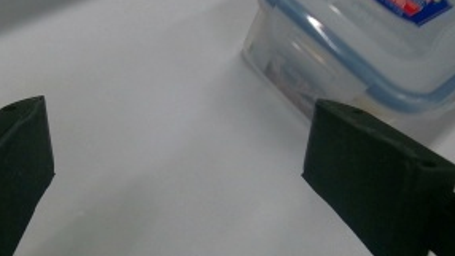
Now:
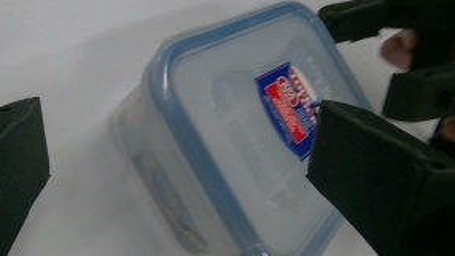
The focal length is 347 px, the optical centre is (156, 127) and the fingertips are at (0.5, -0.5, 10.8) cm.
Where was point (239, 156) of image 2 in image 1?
[351, 26]
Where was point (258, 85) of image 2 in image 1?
out of view
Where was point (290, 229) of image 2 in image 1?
[418, 74]
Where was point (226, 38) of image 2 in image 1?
out of view
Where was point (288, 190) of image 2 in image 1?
[410, 47]
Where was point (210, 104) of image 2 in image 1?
out of view
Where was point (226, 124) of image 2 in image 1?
[335, 7]
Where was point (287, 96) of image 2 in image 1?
out of view
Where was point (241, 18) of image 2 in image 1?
out of view
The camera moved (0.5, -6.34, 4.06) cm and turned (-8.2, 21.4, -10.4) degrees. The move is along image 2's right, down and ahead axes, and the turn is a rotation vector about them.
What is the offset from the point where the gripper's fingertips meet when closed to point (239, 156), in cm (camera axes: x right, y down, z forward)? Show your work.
Match in image 1: (351, 26)
Lens distortion: small
With the camera's turn undone = (351, 26) rotated by (8.2, -21.4, 10.4) degrees = (227, 10)
Shift in y = 10 - 156 = -146 px
Pixels from centre = 10 - 127 = -117 px
Depth = (focal length · move down - pixels from centre · move ahead) / shift = (347 · (-6.34) - (-117) · 4.06) / (-146) = (-2199.98 - (-475.02)) / (-146) = -1724.96 / (-146) = 11.8 cm
Right of the camera = (x - centre x) · depth / focal length = (239 - 156) · 11.8 / 347 = 2.8 cm
Down from the camera = (y - centre y) · depth / focal length = (156 - 127) · 11.8 / 347 = 1.0 cm
From the fingertips = (right, down, depth) - fingertips = (2.8, 1.0, 11.8) - (0.5, -0.5, 10.8) = (2.3, 1.5, 1.0) cm
Would the fingertips close on that exact spot? maybe
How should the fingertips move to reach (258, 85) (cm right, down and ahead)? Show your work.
Match in image 1: out of view, so can't triangulate
Estimated depth ≈ 13.4 cm
Right of the camera = (x - centre x) · depth / focal length = (258 - 156) · 13.4 / 347 = 3.9 cm
Down from the camera = (y - centre y) · depth / focal length = (85 - 127) · 13.4 / 347 = -1.6 cm
From the fingertips = (right, down, depth) - fingertips = (3.9, -1.6, 13.4) - (0.5, -0.5, 10.8) = (3.4, -1.1, 2.6) cm
Would the fingertips close on that exact spot? no
